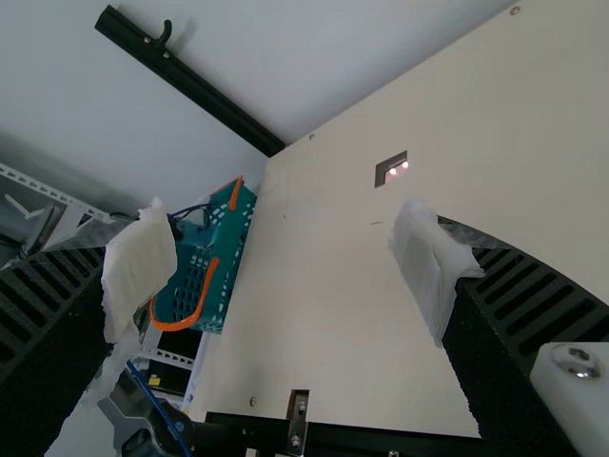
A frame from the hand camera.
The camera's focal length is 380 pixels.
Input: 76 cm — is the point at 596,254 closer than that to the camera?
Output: Yes.
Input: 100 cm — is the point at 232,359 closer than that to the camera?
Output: Yes.
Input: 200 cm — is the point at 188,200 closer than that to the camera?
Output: Yes.
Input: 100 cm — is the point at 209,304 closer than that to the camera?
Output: Yes.
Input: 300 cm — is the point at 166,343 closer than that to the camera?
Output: Yes.
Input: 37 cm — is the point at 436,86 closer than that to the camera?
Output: No.
